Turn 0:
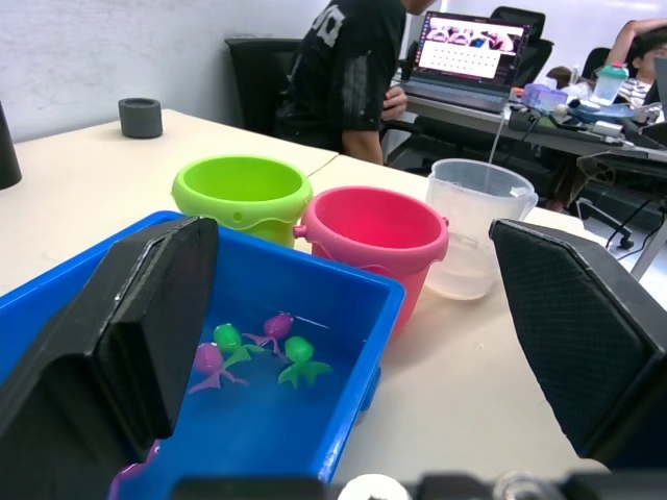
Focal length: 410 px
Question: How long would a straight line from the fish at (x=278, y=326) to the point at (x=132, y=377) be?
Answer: 247 mm

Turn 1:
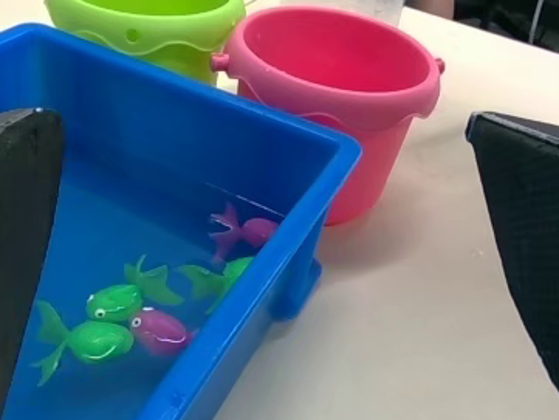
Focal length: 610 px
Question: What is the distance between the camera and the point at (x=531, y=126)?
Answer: 86 mm

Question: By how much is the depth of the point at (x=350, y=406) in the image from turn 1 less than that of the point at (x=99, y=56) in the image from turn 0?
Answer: 457 mm

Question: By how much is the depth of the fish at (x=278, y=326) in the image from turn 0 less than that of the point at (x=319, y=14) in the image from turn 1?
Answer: 80 mm

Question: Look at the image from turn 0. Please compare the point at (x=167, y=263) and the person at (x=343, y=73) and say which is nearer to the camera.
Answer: The point at (x=167, y=263)

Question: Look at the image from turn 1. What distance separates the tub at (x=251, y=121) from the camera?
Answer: 295 mm

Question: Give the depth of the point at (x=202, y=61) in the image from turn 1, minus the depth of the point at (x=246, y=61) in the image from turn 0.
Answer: -616 mm

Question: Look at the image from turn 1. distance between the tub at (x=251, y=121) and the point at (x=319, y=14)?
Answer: 127 mm

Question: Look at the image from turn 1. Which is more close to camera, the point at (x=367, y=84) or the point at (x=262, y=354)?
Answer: The point at (x=262, y=354)

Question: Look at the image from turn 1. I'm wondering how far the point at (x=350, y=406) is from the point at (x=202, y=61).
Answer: 207 mm

